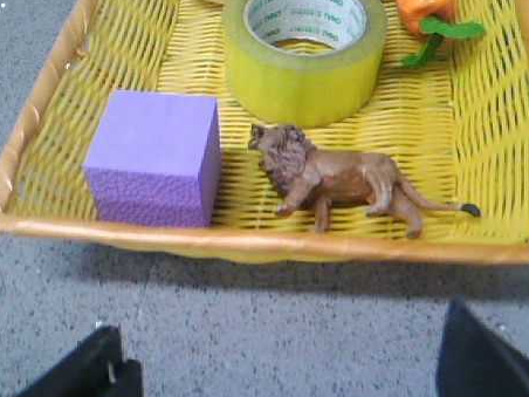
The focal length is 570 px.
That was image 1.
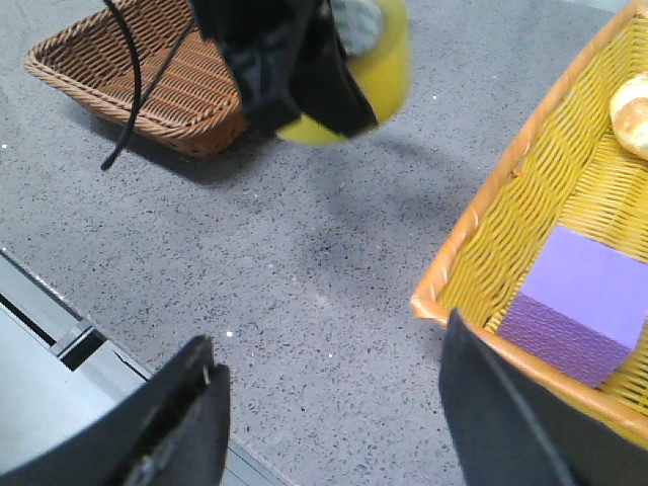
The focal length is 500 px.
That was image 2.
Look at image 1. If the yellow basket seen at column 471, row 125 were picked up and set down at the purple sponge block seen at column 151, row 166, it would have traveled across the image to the left.
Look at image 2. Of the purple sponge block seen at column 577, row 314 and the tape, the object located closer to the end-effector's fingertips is the purple sponge block.
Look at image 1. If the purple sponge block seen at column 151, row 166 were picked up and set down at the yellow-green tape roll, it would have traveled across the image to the right.
